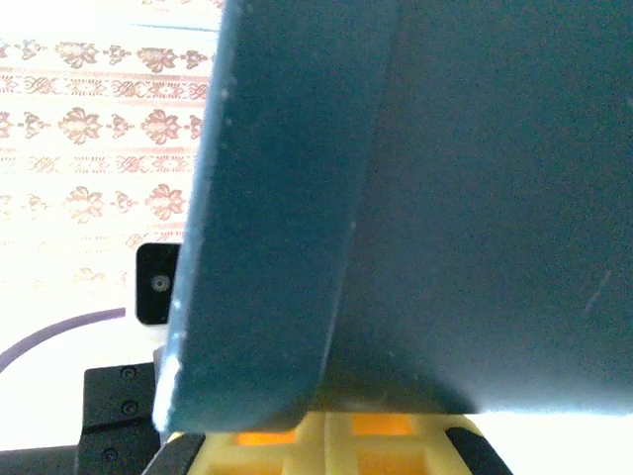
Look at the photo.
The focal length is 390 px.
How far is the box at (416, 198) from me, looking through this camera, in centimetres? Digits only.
5.8
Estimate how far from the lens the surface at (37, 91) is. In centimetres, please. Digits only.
66.6
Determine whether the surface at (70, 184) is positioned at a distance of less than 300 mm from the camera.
no
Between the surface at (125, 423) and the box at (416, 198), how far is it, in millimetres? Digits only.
153
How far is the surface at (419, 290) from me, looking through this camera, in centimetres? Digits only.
6.0
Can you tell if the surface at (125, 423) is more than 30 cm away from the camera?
no
